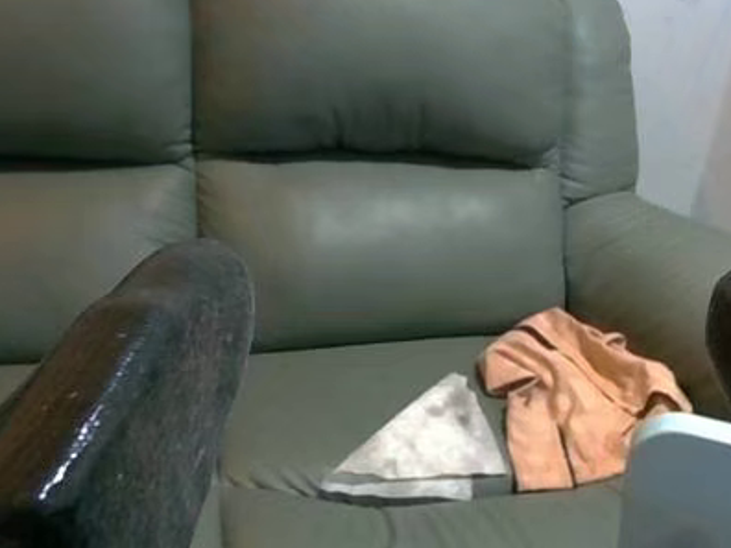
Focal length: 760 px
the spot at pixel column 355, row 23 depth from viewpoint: 90.5cm
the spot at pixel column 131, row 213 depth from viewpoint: 90.6cm
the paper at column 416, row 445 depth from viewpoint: 78.4cm
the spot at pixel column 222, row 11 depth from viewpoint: 88.9cm
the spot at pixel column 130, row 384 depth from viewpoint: 6.8cm
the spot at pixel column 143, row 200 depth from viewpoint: 91.3cm
